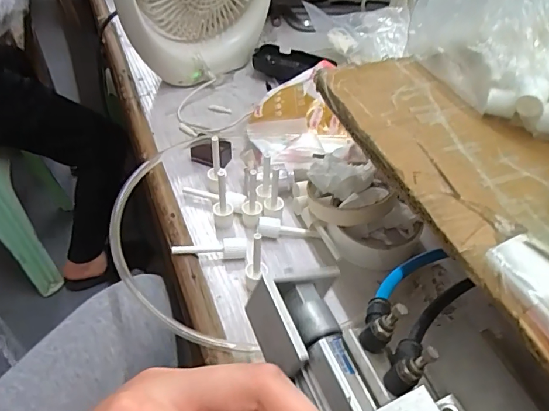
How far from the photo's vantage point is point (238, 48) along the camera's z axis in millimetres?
612

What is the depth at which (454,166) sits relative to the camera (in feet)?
0.94

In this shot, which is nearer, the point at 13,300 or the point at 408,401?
the point at 408,401

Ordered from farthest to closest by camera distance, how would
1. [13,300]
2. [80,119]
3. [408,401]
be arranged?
1. [13,300]
2. [80,119]
3. [408,401]

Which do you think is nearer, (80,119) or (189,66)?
(189,66)

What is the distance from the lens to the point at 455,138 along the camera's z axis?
0.31 m

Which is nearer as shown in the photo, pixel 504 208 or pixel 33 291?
pixel 504 208

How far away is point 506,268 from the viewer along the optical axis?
21.6cm

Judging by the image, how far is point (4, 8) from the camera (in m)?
1.22

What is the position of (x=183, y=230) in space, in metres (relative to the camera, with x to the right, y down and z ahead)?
(-0.084, 0.024, 0.417)

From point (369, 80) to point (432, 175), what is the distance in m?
0.12

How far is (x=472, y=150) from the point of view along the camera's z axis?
0.30 meters

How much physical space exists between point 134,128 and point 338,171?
25.3cm

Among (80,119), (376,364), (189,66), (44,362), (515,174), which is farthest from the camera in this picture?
(80,119)

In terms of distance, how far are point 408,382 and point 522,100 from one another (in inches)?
8.08

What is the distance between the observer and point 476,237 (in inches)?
9.49

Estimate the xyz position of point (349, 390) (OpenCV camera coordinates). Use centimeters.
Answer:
(3.9, 9.5, 22.2)

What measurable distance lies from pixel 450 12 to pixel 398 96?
0.251 feet

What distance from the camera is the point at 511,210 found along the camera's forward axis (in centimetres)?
25.9

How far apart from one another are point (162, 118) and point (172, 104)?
0.02m

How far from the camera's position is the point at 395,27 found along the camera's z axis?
58.8 cm

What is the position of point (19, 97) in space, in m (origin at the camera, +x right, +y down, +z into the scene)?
(-0.513, -0.216, 0.926)

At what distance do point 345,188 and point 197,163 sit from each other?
0.570 feet
